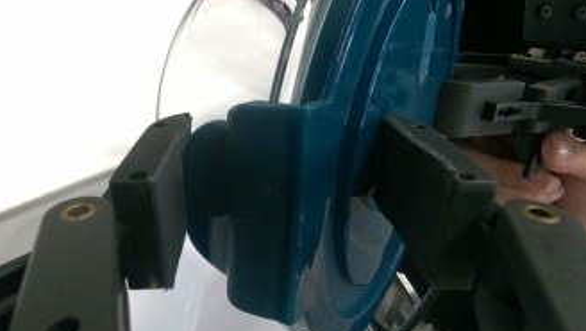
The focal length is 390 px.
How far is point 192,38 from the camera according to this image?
14.5cm

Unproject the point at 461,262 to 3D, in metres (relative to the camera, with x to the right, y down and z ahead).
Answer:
(0.036, 0.020, 0.086)

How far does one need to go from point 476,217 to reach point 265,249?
0.046 metres

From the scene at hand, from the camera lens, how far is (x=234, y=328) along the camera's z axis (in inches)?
16.10

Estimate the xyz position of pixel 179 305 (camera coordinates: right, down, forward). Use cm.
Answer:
(-9.2, 11.2, 30.8)

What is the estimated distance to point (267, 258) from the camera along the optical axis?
95 millimetres

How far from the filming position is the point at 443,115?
7.28 inches

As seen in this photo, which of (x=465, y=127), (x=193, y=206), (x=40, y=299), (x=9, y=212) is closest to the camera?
(x=40, y=299)

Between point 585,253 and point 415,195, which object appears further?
point 415,195

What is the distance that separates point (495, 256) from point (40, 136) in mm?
364

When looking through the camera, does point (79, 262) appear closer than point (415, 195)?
Yes

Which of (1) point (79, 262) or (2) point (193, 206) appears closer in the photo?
(1) point (79, 262)

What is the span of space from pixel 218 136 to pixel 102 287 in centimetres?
5.0

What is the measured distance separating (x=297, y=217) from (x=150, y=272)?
3.4 centimetres

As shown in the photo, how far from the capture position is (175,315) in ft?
0.995

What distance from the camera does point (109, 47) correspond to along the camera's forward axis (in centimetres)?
41.9

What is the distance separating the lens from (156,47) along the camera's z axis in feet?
1.552

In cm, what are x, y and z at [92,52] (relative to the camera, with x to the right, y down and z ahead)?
(-21.8, -12.2, 39.9)

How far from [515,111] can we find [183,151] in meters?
0.160

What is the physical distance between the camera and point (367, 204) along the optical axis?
128 mm

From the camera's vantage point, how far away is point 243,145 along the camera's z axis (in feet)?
0.288

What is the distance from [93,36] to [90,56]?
0.095 feet

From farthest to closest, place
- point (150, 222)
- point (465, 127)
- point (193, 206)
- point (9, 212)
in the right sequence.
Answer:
point (9, 212)
point (465, 127)
point (193, 206)
point (150, 222)
